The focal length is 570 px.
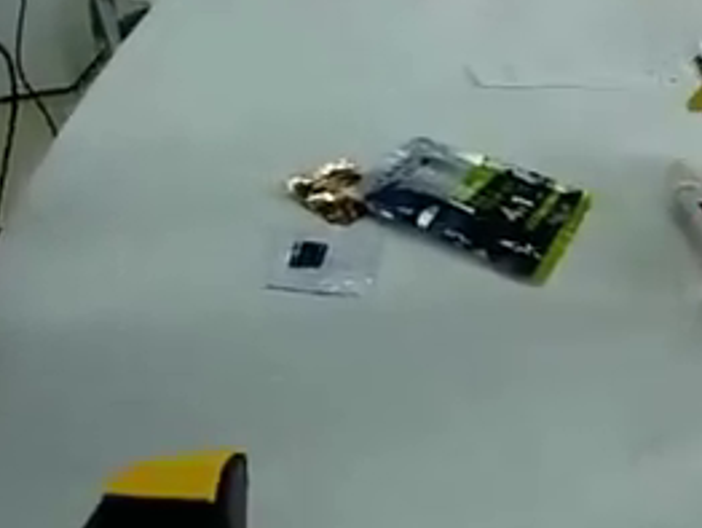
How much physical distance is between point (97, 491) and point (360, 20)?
0.68 meters

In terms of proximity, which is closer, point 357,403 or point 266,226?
point 357,403

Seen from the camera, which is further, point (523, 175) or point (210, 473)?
point (523, 175)

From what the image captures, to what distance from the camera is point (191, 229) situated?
1.289ft

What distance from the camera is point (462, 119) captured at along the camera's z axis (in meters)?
0.50

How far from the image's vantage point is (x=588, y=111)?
519 millimetres

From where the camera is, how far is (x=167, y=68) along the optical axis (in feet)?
2.06

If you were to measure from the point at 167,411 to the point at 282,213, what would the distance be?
0.17 m

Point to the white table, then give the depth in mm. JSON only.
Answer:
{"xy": [446, 363], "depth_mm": 294}

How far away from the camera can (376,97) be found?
542mm

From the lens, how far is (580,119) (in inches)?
19.81

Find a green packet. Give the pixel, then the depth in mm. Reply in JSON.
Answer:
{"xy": [494, 205], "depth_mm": 392}

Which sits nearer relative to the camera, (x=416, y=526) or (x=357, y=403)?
(x=416, y=526)

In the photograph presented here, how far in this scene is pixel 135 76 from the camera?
2.021 feet

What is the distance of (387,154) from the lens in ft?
1.51

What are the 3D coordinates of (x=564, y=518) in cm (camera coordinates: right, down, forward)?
(8.6, 11.6, 22.0)

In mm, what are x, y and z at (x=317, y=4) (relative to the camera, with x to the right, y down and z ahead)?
(-68, -392, 810)

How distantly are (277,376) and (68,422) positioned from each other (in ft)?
0.40

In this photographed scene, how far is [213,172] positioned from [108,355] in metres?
0.19
